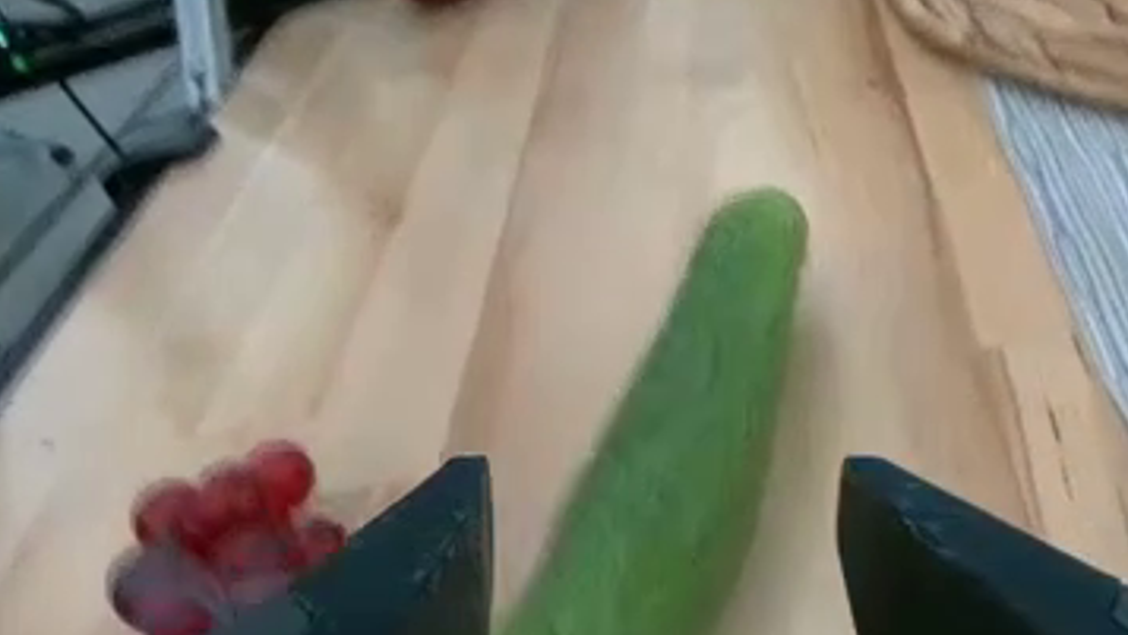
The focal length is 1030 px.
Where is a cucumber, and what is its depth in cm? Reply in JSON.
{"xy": [614, 617], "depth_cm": 18.0}
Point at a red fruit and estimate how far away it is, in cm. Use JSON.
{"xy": [279, 459], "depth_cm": 24.5}
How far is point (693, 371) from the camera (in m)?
0.220
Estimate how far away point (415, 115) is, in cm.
45.1
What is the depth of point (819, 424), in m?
0.239
